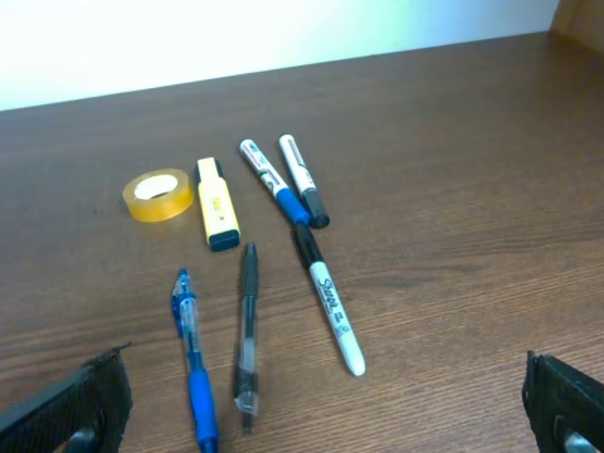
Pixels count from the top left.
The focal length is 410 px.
Suppose the image is cut in two down the middle and only the left piece is saved. Is the yellow tape roll in the saved piece?
Answer:
Yes.
To bring the yellow tape roll to the middle of the view, should the image content be dragged right or left?
Answer:
Right.
